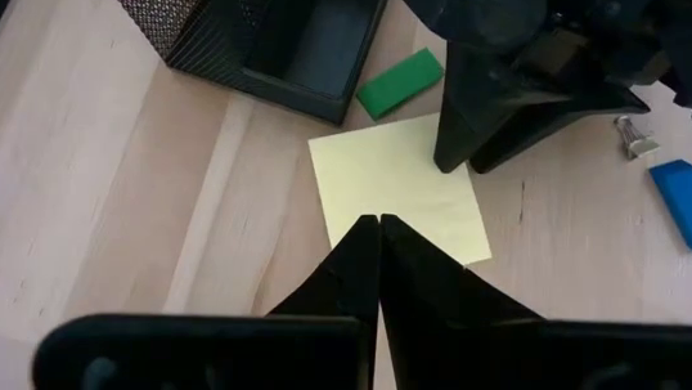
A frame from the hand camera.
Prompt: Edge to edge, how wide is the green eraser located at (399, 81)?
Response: ~0.021 meters

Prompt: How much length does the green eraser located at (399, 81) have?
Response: ~0.051 meters

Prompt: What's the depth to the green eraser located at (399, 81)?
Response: ~0.235 meters

